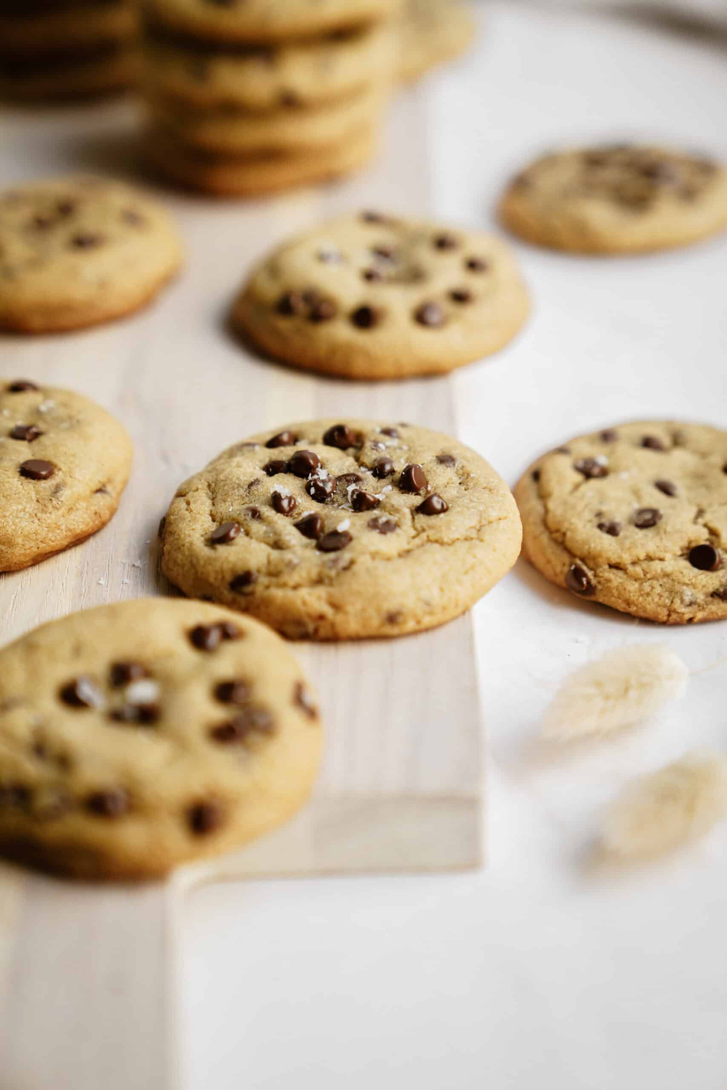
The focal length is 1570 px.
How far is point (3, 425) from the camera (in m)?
0.405
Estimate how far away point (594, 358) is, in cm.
46.9
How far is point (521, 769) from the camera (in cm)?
35.0
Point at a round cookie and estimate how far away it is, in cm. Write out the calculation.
Location: (344, 528)
Opposite edges: (162, 534), (518, 524)
Span in pixels = sqrt((518 - 162)^2 + (534 - 524)^2) = 356 px
True span: about 8.4 cm
Distance = focal length * true span / span in pixels = 1570 * 8.4 / 356 = 37.0 cm
